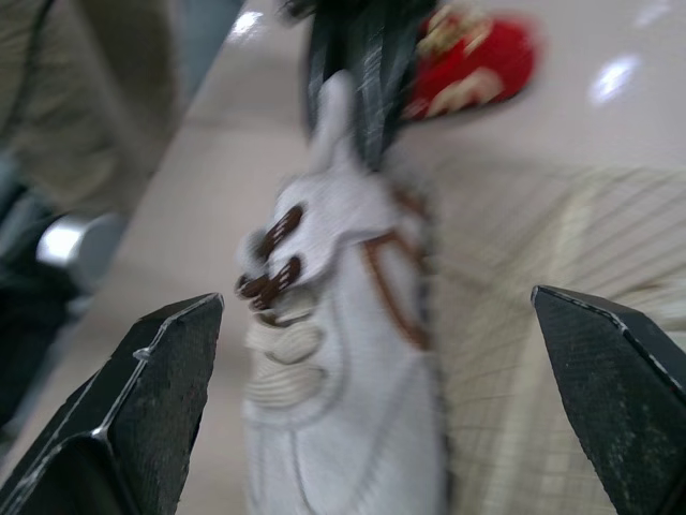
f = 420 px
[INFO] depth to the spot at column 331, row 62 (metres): 0.146
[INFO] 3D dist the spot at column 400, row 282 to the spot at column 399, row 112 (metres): 0.060
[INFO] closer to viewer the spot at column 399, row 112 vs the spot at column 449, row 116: spot at column 399, row 112
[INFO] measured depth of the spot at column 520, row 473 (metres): 0.237
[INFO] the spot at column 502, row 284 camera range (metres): 0.279
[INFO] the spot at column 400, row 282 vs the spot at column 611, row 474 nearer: spot at column 611, row 474
